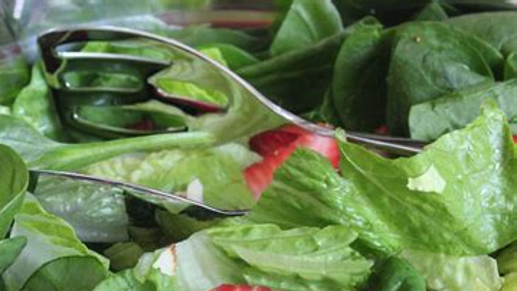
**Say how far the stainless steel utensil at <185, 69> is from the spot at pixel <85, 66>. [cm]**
Looks like 3.1 centimeters.

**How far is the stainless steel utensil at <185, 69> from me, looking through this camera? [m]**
I'd say 0.422 meters.

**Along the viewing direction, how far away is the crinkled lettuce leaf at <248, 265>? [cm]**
Close to 33.2 centimeters.

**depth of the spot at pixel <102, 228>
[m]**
About 0.380 meters from the camera.

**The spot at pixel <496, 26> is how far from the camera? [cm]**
Its depth is about 41.9 centimeters.

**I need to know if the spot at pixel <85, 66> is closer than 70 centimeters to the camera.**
yes

